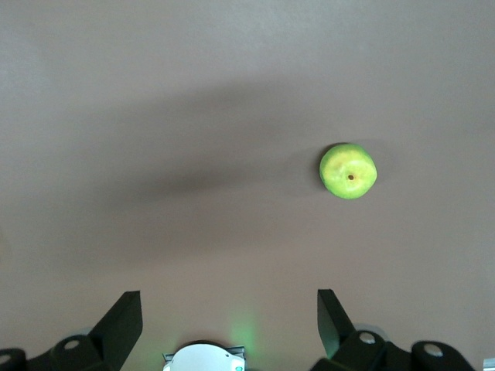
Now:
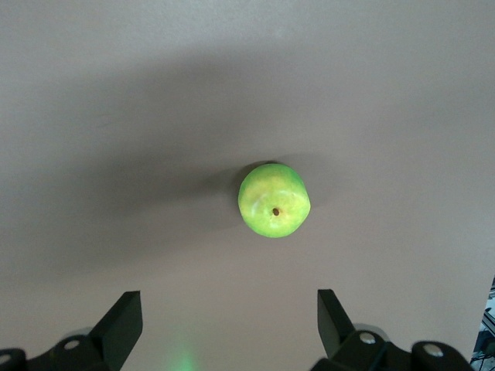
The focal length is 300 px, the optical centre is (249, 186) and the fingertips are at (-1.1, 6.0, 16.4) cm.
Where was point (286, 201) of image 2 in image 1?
[360, 169]
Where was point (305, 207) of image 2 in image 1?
[373, 175]
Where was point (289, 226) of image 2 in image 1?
[360, 189]
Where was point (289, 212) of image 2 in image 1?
[361, 178]
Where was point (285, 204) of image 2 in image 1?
[359, 171]
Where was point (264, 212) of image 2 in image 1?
[342, 177]
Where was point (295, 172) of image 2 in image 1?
[365, 150]
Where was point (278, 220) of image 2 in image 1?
[352, 184]
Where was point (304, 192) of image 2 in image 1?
[373, 164]
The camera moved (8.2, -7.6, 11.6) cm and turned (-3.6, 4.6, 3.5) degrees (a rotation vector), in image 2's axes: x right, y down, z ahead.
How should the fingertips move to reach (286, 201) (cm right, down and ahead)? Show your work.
In image 1: (360, 169)
Lens distortion: small
Without the rotation = (360, 169) rotated by (3.6, -4.6, -3.5) degrees = (332, 145)
Shift in y = 145 - 201 = -56 px
Pixels from centre = 145 - 186 = -41 px
Depth = (focal length · move down - pixels from centre · move ahead) / shift = (300 · (-7.6) - (-41) · 11.6) / (-56) = (-2280 - (-475.6)) / (-56) = -1804.4 / (-56) = 32.2 cm
Right of the camera = (x - centre x) · depth / focal length = (286 - 249) · 32.2 / 300 = 4.0 cm
Down from the camera = (y - centre y) · depth / focal length = (201 - 186) · 32.2 / 300 = 1.6 cm
From the fingertips = (right, down, depth) - fingertips = (4.0, 1.6, 32.2) - (-1.1, 6.0, 16.4) = (5.1, -4.4, 15.8) cm
Would the fingertips close on that exact spot? no
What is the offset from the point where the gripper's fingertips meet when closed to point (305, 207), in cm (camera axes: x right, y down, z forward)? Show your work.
In image 1: (373, 175)
Lens distortion: small
Without the rotation = (373, 175) rotated by (3.6, -4.6, -3.5) degrees = (345, 150)
Shift in y = 150 - 207 = -57 px
Pixels from centre = 150 - 186 = -36 px
Depth = (focal length · move down - pixels from centre · move ahead) / shift = (300 · (-7.6) - (-36) · 11.6) / (-57) = (-2280 - (-417.6)) / (-57) = -1862.4 / (-57) = 32.7 cm
Right of the camera = (x - centre x) · depth / focal length = (305 - 249) · 32.7 / 300 = 6.1 cm
Down from the camera = (y - centre y) · depth / focal length = (207 - 186) · 32.7 / 300 = 2.3 cm
From the fingertips = (right, down, depth) - fingertips = (6.1, 2.3, 32.7) - (-1.1, 6.0, 16.4) = (7.2, -3.7, 16.3) cm
Would the fingertips close on that exact spot? no
